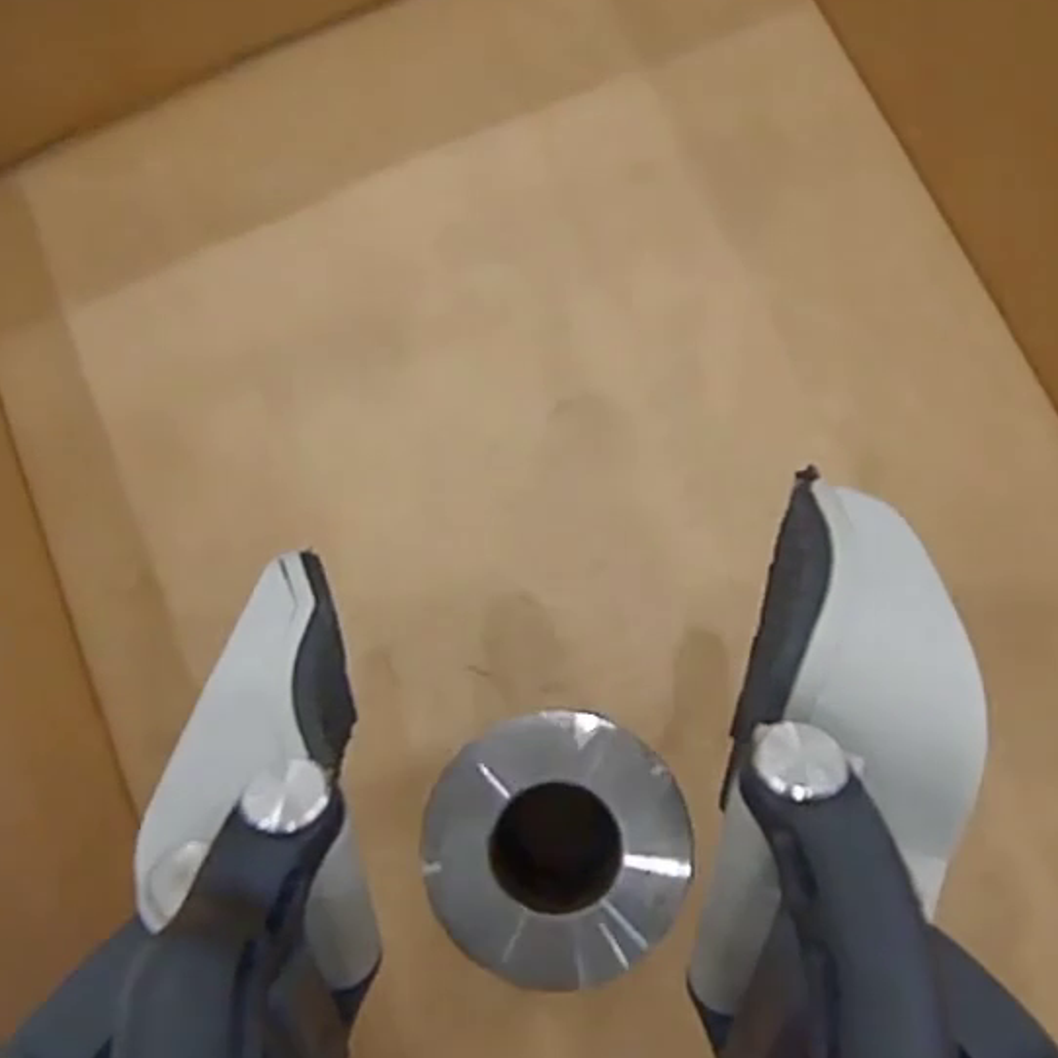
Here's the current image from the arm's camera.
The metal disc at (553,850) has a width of 3.7 centimeters.
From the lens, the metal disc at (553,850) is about 13.0 centimeters away.
